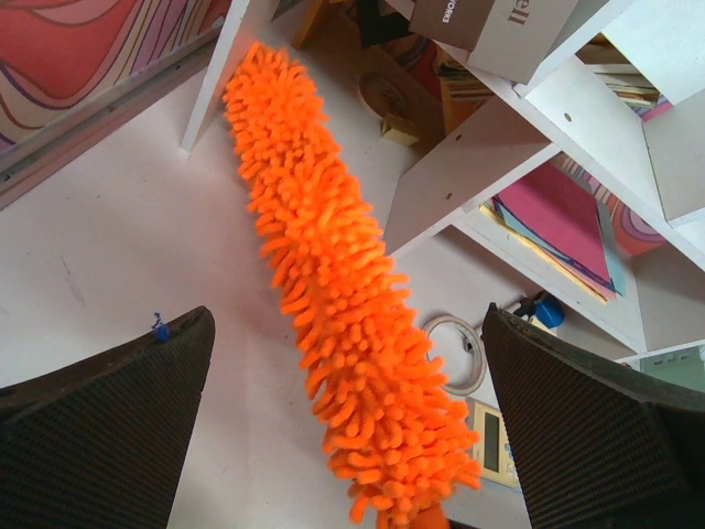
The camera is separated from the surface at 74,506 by 3.1 inches.
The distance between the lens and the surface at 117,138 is 15.8 inches.
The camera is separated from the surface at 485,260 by 24.4 inches.
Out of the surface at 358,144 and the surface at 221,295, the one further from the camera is the surface at 358,144.
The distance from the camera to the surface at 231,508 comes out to 12.9 inches.
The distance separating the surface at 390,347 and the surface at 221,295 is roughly 7.3 inches.
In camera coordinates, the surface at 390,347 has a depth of 10.9 inches.
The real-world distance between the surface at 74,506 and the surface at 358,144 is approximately 21.3 inches.
